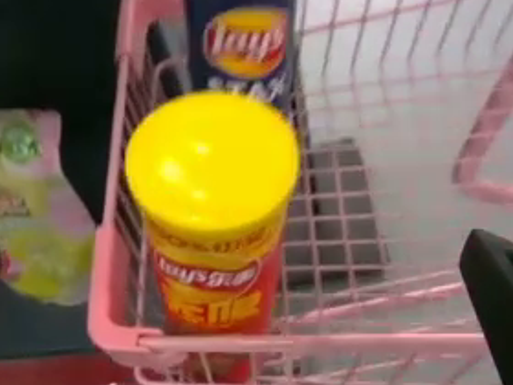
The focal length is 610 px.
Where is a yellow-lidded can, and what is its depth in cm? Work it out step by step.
Location: (213, 151)
Opposite edges: (143, 212), (284, 212)
Span in the image = 284 - 143 = 141 px
Actual span ~ 5.6 cm
Depth = focal length * actual span / span in the image = 610 * 5.6 / 141 = 24.2 cm
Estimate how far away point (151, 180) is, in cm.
23.9
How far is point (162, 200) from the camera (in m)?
0.24
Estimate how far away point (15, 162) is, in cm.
47.4
